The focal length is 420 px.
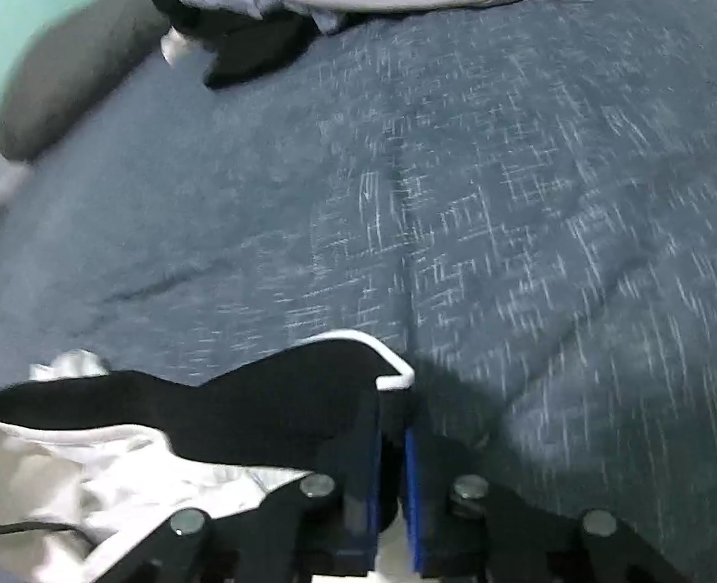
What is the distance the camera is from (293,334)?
0.199 m

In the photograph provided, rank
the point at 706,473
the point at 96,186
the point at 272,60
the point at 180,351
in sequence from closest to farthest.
the point at 706,473
the point at 180,351
the point at 272,60
the point at 96,186

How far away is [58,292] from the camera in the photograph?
37.7 cm

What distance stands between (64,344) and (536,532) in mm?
396

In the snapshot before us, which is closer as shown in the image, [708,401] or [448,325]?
[708,401]

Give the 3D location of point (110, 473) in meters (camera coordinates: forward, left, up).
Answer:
(0.169, 0.126, -0.090)

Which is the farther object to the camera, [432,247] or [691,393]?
[432,247]

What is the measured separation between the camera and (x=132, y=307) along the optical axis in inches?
10.99

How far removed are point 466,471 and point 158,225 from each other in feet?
1.032

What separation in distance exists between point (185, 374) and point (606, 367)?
0.683 ft

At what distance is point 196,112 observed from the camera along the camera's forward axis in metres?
0.404

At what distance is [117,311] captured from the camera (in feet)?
0.946

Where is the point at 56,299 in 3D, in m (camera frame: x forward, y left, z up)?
(0.371, 0.331, -0.007)

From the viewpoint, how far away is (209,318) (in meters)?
0.232

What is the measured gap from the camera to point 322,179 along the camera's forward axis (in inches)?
9.67

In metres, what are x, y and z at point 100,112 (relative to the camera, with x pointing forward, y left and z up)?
(0.705, 0.552, 0.376)

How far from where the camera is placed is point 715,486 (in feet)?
0.299

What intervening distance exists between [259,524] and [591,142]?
0.674 feet

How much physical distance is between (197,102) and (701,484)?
1.723ft

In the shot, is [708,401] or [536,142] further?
[536,142]

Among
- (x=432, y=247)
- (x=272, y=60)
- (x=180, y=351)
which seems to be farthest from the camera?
(x=272, y=60)

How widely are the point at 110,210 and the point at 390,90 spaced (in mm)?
321

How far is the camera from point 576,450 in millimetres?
123
